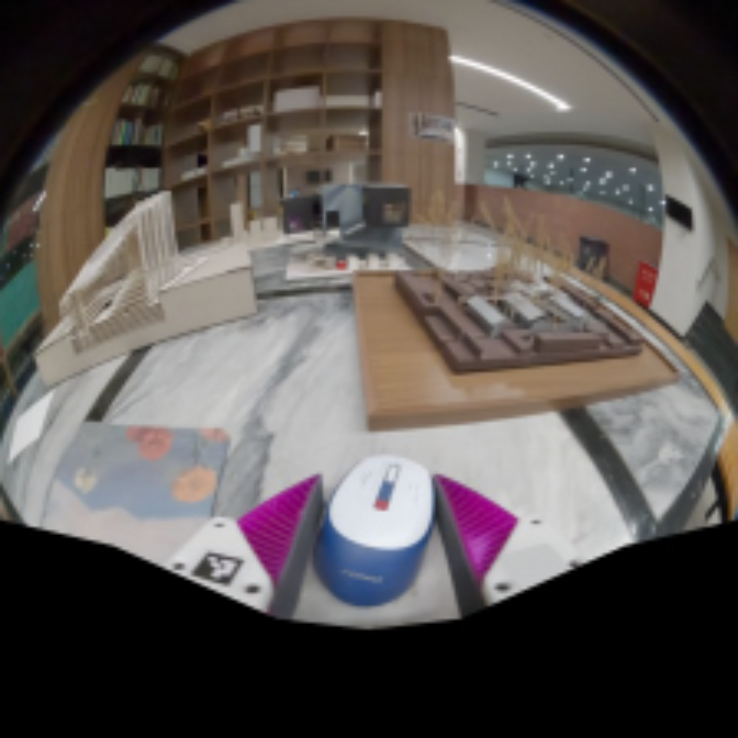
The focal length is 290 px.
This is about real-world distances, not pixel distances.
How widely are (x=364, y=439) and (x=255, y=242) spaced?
3.930ft

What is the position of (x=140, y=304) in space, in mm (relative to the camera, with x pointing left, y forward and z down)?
(374, 347, -104)

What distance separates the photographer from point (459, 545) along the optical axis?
90mm

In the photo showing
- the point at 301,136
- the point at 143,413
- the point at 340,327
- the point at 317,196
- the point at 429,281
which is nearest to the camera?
the point at 143,413

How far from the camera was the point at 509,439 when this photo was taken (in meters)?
0.237

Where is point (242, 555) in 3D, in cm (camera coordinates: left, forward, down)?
(4.3, 7.5, 6.4)

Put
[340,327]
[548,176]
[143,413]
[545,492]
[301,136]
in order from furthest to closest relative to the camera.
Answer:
[548,176], [301,136], [340,327], [143,413], [545,492]

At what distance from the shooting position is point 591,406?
26.6 centimetres

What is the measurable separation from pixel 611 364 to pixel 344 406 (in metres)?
0.404

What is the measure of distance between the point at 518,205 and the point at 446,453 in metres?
6.365

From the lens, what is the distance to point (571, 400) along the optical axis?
0.258 m

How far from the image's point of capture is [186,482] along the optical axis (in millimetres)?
190

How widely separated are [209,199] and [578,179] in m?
5.989

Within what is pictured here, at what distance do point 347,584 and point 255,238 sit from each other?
1397 millimetres

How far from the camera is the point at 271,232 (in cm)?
132.8

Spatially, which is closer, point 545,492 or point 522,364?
point 545,492

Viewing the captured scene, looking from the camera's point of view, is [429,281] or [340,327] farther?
[429,281]

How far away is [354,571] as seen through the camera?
0.359 ft

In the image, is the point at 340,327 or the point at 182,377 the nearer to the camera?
the point at 182,377

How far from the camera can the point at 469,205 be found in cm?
573.8

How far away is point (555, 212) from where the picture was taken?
383.4 centimetres

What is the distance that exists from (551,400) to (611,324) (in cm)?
30.8

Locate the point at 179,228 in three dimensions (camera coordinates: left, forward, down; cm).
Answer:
(200.4, 226.6, -147.0)
